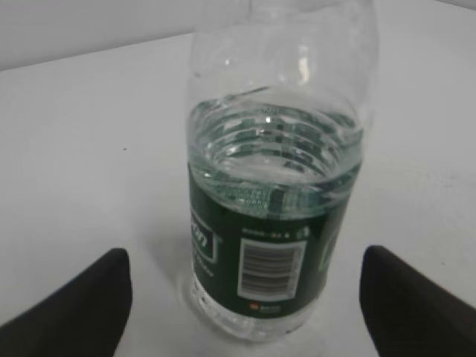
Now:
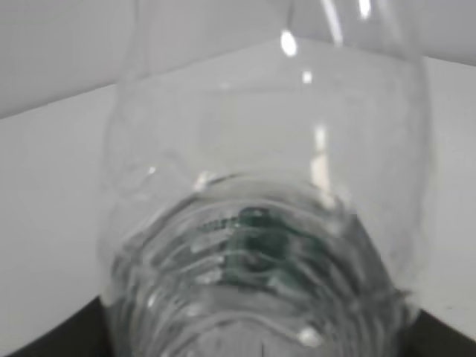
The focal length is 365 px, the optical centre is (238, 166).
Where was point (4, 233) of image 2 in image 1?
[144, 116]
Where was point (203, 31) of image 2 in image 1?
out of view
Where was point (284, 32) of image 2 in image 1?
out of view
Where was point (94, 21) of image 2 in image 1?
out of view
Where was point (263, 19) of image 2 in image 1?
out of view
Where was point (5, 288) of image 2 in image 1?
[146, 149]
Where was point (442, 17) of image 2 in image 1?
out of view
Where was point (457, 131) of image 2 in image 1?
out of view
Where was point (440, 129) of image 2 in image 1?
out of view
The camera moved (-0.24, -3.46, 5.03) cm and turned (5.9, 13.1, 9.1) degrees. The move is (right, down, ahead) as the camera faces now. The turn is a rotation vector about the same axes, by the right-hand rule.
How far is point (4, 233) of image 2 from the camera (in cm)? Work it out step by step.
In image 1: (144, 116)
Lens distortion: small
Without the rotation = (144, 116) rotated by (-5.9, -13.1, -9.1) degrees = (44, 175)
Shift in y = 175 - 233 = -58 px
Pixels from centre = 175 - 166 = 9 px
Depth = (focal length * move down - pixels from centre * move ahead) / shift = (365 * (-3.46) - 9 * 5.03) / (-58) = (-1262.9 - 45.27) / (-58) = -1308.17 / (-58) = 22.6 cm
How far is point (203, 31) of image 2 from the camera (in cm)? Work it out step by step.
In image 1: out of view, so can't triangulate
Estimated depth: about 46.5 cm
